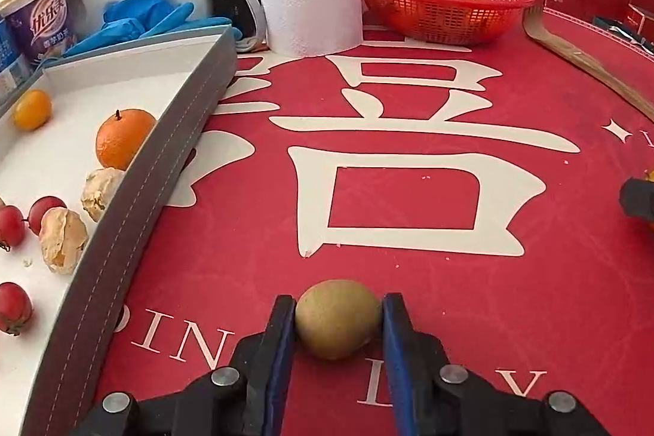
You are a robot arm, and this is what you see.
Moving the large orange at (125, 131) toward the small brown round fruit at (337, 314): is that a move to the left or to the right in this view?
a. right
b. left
a. right
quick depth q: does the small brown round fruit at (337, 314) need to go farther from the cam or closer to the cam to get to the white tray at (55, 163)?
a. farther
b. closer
a. farther
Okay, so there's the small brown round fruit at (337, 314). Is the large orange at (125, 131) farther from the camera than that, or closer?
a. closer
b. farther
b. farther
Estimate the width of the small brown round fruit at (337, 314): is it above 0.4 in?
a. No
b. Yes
b. Yes
